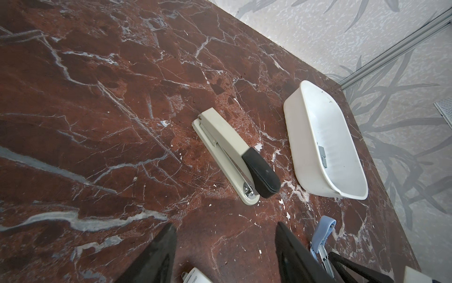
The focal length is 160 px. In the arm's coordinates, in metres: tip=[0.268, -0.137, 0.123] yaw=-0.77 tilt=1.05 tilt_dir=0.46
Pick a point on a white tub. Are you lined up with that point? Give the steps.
White tub: pixel (349, 183)
Going straight down, the gripper lands at: (172, 232)
Offset right in the image ≈ 0.364 m
Offset up in the image ≈ 0.087 m
Image right, in the arm's axes = (cos(yaw), sin(yaw)) = (cos(-0.77), sin(-0.77)) = (0.718, -0.696)
Image up, in the arm's axes = (-sin(yaw), cos(yaw)) = (0.696, 0.718)
Move = offset right × image right + offset up × image up = 0.364 × (0.718, -0.696) + 0.087 × (0.696, 0.718) = (0.322, -0.191) m
Goal = tip + move = (0.268, -0.137) + (0.322, -0.191) = (0.590, -0.328) m
Length of the move = √(0.322² + (-0.191)²) = 0.374 m
Lined up (within 0.02 m)? 0.374 ≥ 0.02, so no
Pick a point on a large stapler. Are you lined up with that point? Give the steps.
Large stapler: pixel (250, 174)
Going straight down, the gripper lands at: (172, 232)
Offset right in the image ≈ 0.083 m
Offset up in the image ≈ 0.064 m
Image right, in the arm's axes = (cos(yaw), sin(yaw)) = (cos(-0.77), sin(-0.77)) = (0.718, -0.696)
Image up, in the arm's axes = (-sin(yaw), cos(yaw)) = (0.696, 0.718)
Move = offset right × image right + offset up × image up = 0.083 × (0.718, -0.696) + 0.064 × (0.696, 0.718) = (0.104, -0.012) m
Goal = tip + move = (0.268, -0.137) + (0.104, -0.012) = (0.372, -0.149) m
Length of the move = √(0.104² + (-0.012)²) = 0.105 m
Lined up (within 0.02 m)? 0.105 ≥ 0.02, so no
